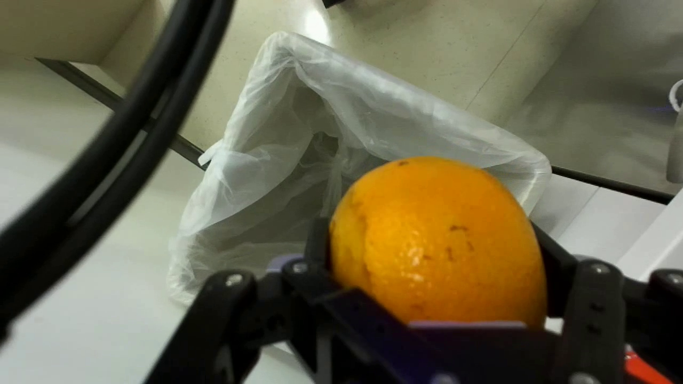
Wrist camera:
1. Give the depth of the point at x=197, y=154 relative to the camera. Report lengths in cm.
120.2 centimetres.
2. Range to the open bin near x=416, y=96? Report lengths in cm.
50.8 centimetres.
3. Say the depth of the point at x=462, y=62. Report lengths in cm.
115.7 centimetres.
